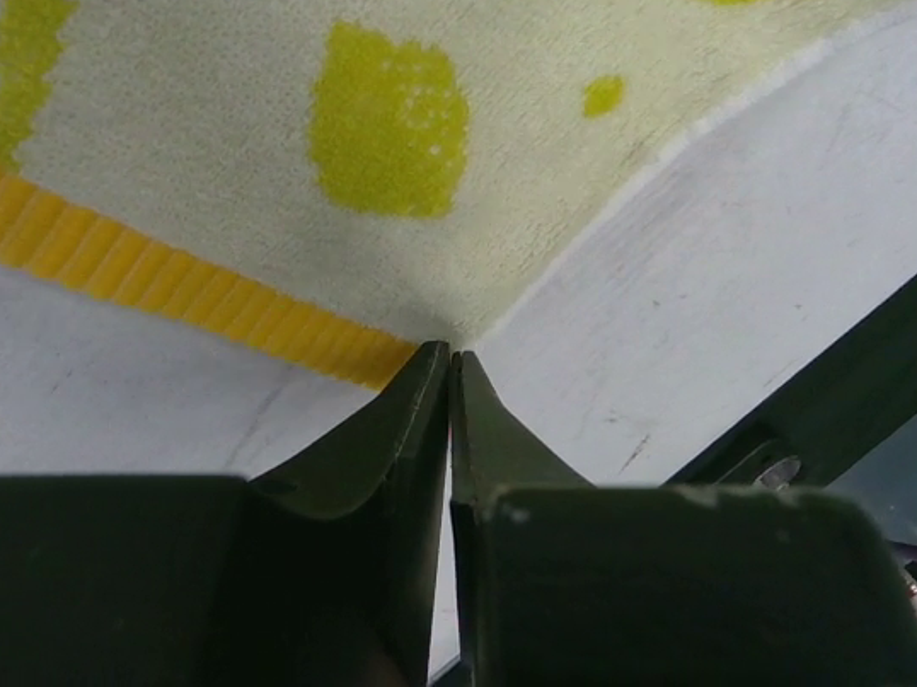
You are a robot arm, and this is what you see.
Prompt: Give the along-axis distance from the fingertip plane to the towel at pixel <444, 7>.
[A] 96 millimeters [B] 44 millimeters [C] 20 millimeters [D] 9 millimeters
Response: [C]

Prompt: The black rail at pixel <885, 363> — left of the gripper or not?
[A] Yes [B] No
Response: [B]

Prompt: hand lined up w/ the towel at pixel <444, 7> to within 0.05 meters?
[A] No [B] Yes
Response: [A]

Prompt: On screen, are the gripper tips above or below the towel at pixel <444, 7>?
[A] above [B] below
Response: [B]

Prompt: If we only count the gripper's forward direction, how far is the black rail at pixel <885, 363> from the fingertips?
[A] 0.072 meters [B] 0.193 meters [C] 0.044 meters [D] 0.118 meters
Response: [A]

